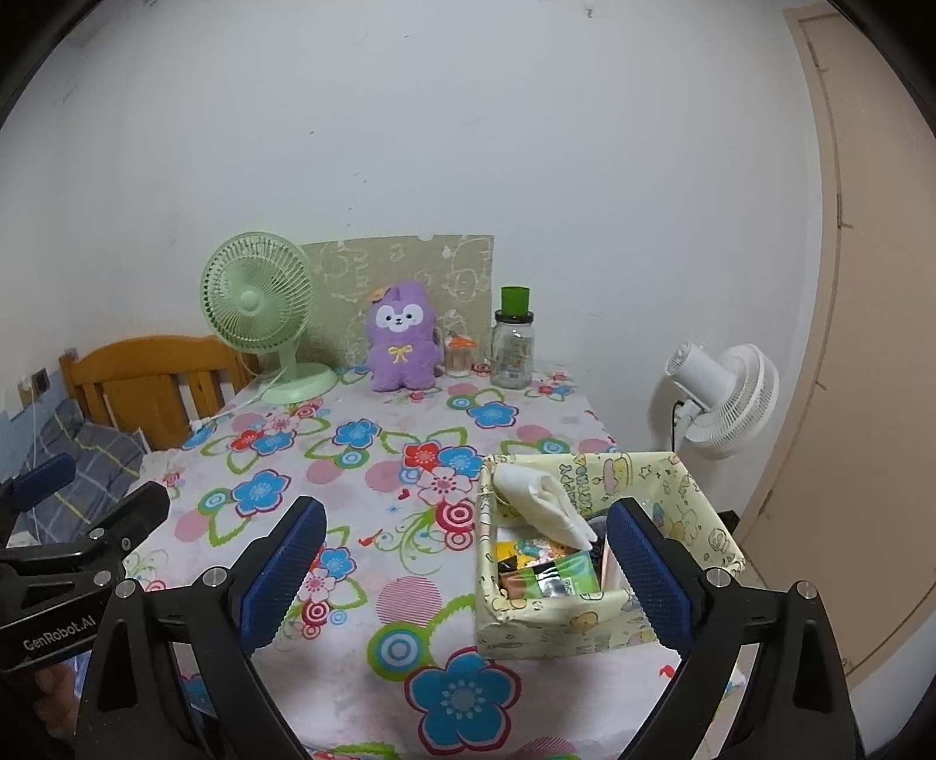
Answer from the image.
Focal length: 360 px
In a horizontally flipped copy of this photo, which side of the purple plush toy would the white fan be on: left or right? left
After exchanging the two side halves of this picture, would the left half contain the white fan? yes
